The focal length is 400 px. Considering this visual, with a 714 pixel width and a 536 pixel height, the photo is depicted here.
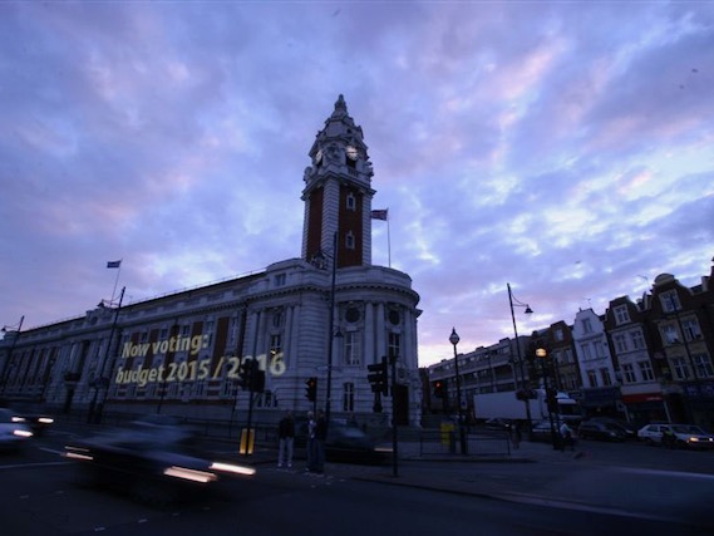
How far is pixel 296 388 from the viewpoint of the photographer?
34.9 meters

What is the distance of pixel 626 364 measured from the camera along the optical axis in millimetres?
45290

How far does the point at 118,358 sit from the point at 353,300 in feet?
120

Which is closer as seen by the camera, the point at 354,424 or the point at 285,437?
the point at 285,437

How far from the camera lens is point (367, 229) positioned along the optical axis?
46.4m

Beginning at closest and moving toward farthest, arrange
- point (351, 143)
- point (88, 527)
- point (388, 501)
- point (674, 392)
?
1. point (88, 527)
2. point (388, 501)
3. point (674, 392)
4. point (351, 143)

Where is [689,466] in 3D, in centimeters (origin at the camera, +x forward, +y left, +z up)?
(1725, -1401, -837)

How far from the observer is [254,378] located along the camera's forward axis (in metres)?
16.3

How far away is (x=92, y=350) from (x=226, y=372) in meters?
30.3

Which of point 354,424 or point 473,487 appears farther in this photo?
point 354,424

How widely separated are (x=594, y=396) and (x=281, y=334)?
38.5 m

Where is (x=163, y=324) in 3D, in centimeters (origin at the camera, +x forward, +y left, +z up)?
(4974, 2399, -701)

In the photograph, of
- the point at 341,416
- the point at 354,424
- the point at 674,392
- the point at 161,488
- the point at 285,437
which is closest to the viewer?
the point at 161,488

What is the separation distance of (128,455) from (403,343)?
103ft

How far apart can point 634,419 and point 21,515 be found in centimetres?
5255

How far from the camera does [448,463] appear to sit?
60.1ft

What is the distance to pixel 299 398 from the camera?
34.5m

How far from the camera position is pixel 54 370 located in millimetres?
62704

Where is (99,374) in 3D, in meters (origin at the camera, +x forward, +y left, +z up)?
(53.15, 34.19, -14.17)

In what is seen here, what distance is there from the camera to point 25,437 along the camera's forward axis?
45.9 feet

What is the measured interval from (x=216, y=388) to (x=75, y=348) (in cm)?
3411

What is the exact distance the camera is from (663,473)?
4.31 meters
